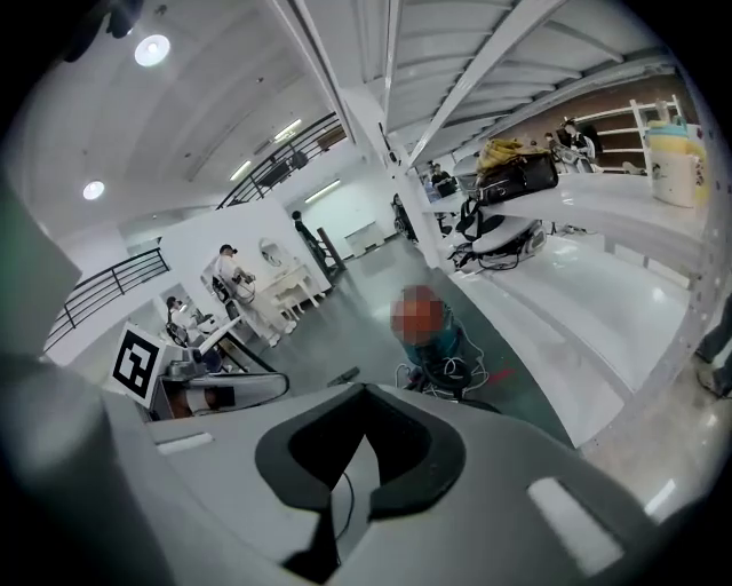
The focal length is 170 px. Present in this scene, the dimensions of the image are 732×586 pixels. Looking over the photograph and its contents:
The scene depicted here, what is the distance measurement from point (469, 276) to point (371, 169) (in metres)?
4.35

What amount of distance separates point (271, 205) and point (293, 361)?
8.979ft

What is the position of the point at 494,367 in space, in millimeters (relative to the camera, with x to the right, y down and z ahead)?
(656, 359, 729)

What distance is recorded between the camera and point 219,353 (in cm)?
165.5

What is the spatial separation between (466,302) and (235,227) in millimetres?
3836

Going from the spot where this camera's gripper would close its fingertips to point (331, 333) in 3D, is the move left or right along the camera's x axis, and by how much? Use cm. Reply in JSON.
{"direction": "left", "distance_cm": 39.5}

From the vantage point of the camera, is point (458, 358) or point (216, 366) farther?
point (216, 366)

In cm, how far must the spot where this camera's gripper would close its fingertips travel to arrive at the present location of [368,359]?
125.2

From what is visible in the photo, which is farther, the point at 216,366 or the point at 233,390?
the point at 216,366

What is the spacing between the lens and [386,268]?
2.97m

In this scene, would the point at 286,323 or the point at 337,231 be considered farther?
the point at 337,231

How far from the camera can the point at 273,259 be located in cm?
297.3

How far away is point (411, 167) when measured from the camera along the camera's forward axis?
4.256 feet

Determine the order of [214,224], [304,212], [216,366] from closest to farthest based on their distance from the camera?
[216,366], [214,224], [304,212]

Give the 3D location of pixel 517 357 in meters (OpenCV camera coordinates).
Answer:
(0.774, 0.307, 0.691)

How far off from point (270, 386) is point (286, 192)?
496.5cm

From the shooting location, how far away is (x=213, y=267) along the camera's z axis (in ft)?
9.60

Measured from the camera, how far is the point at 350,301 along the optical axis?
245.6cm

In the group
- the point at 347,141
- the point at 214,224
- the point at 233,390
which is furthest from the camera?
the point at 347,141

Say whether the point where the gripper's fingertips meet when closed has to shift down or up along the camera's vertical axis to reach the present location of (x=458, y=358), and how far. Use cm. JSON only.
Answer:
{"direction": "down", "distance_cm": 23.8}

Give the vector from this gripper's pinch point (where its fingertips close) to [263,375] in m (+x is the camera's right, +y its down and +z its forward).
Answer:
(-0.102, 0.030, 0.052)

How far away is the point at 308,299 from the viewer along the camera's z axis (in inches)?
128.23

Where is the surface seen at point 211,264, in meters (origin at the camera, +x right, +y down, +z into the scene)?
(-3.249, -0.688, 2.867)

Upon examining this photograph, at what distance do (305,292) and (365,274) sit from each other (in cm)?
115.0

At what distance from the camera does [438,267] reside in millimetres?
2012

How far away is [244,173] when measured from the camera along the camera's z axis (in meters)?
3.68

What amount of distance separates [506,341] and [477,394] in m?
0.35
